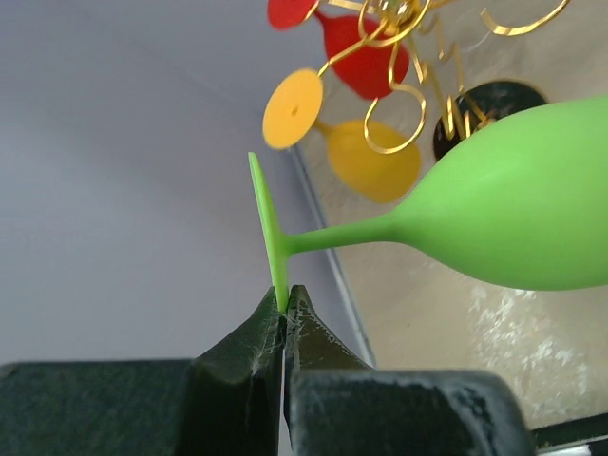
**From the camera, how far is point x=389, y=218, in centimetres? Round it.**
15 centimetres

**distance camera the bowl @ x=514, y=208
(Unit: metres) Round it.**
0.13 metres

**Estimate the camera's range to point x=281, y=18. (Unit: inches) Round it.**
14 inches

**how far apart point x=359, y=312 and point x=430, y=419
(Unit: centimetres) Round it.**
59 centimetres

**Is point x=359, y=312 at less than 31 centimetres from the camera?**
no

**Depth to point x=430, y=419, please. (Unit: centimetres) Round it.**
3 centimetres

